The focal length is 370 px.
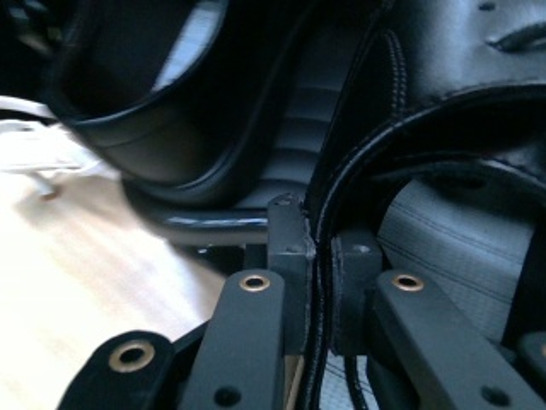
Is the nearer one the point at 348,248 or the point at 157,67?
the point at 348,248

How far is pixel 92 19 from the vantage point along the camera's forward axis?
0.560 ft

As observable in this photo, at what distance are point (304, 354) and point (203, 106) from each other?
11.1 cm

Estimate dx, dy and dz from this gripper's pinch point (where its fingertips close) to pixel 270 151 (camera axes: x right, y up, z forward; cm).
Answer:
(-1.2, 3.7, 9.9)

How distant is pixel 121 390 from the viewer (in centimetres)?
5.1

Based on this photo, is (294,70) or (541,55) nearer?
(541,55)

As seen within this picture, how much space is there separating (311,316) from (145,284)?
0.839 ft

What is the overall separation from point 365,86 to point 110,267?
297mm

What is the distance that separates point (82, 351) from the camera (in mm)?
288

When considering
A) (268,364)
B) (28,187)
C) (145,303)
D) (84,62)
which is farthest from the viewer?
(28,187)

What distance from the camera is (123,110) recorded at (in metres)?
0.14

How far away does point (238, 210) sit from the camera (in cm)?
20.4

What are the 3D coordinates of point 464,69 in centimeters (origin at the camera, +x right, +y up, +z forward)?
(4.2, 3.0, 8.0)

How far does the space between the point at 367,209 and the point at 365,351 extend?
0.118ft

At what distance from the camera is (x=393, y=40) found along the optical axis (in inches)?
3.69

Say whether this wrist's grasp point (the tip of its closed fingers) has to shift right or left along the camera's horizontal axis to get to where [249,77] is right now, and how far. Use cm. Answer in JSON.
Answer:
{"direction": "left", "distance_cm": 2.2}

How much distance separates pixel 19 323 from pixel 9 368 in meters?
0.04

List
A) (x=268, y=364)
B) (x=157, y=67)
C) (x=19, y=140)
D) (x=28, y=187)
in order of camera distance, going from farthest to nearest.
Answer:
1. (x=28, y=187)
2. (x=19, y=140)
3. (x=157, y=67)
4. (x=268, y=364)

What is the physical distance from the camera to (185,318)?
29.1 cm

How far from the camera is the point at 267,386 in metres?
0.05

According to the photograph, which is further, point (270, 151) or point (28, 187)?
point (28, 187)

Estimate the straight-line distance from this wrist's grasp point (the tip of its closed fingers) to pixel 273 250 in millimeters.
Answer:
30

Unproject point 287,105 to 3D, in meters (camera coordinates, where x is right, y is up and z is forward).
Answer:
(0.008, 0.057, 0.211)

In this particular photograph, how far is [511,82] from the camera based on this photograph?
7.6 cm

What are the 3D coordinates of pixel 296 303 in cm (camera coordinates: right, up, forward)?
(0.5, -2.2, 8.4)

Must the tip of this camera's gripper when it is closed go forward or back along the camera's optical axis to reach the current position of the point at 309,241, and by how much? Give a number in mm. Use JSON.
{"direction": "back", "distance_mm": 23}
